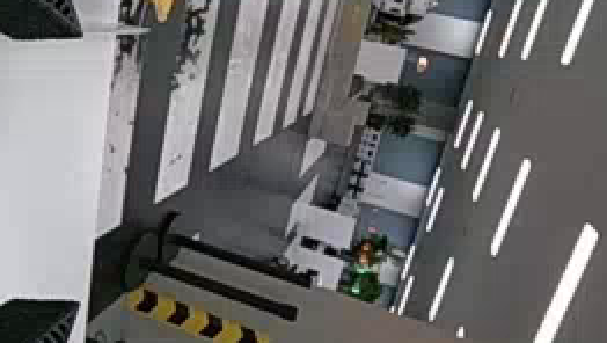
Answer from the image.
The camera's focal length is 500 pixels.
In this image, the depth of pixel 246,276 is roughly 10.6 ft.
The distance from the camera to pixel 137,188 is 7.9 ft.
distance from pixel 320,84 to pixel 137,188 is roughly 14.8 ft
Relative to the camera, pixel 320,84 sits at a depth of 21.7 ft.
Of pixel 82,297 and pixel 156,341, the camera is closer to pixel 82,297.
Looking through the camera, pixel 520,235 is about 18.6 ft away.
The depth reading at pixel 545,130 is 19.5 ft.
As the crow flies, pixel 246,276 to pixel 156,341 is 2.5 ft.
